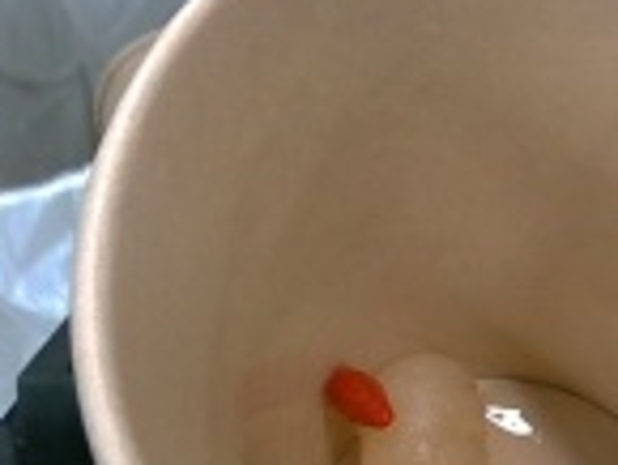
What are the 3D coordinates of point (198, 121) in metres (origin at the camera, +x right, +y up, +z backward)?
(-0.010, 0.010, -0.086)

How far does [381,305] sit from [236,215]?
59mm

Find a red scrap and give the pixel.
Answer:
(360, 394)

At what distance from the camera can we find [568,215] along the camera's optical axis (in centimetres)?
13.3

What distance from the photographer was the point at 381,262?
0.142 m

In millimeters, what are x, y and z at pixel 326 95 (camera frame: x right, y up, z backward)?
(2, 15, -103)

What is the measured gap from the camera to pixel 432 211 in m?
0.137

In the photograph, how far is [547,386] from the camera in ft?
0.544

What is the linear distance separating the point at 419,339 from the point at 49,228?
80 mm

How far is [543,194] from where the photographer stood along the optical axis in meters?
0.132

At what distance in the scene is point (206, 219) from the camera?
0.091 m

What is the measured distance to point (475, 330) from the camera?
16.2 cm

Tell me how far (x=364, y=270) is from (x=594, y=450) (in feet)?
0.182

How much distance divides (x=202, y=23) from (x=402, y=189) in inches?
2.10

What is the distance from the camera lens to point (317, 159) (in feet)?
0.359
